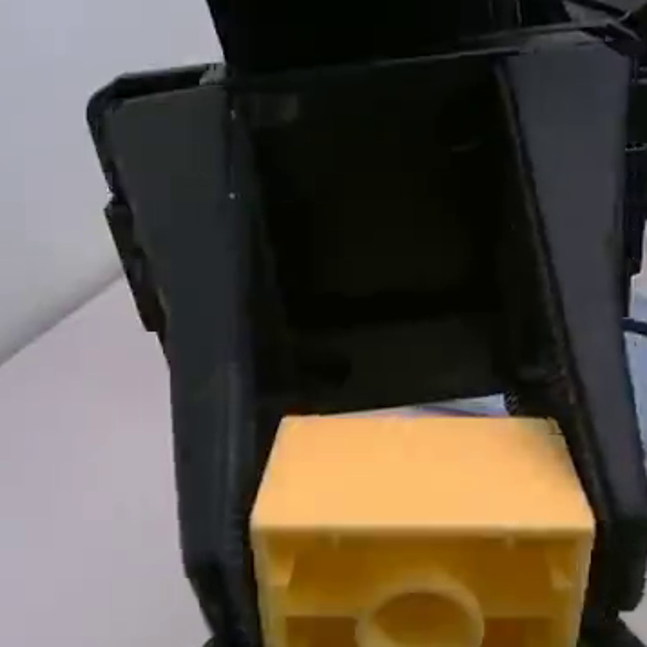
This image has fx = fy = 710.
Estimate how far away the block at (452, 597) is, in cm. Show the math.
Actual span ~ 3.2 cm
Edge pixels: (258, 597), (584, 597)
Span in pixels = 584 - 258 = 326 px
Distance from the camera = focal length * actual span / span in pixels = 710 * 3.2 / 326 = 7.0 cm
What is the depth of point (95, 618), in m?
0.360
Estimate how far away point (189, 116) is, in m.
0.104
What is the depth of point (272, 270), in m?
0.119
